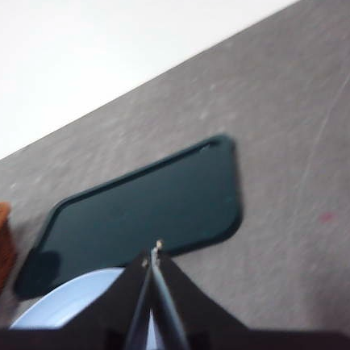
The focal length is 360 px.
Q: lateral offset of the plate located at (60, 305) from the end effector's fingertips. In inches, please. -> From here, 2.9 inches to the left.
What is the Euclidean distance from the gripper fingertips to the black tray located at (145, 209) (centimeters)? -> 26.4 centimeters away.
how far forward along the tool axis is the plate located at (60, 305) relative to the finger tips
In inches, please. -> Approx. 5.5 inches.
